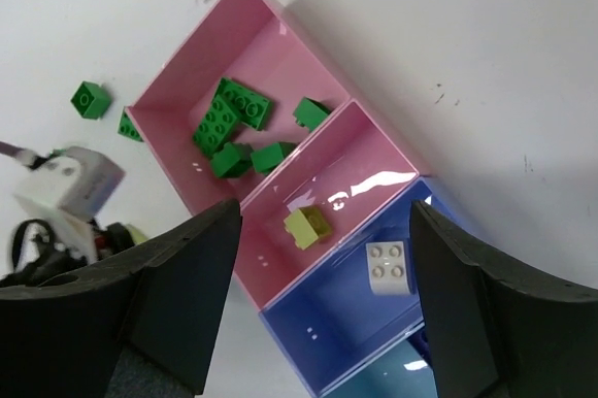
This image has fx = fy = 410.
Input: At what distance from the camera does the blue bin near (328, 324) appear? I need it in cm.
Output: 35.9 centimetres or so.
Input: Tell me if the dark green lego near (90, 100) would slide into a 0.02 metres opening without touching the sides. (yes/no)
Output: No.
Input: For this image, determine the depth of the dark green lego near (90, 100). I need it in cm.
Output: Estimated at 46.7 centimetres.
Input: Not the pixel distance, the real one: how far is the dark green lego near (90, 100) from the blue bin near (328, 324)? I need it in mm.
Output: It comes to 370 millimetres.
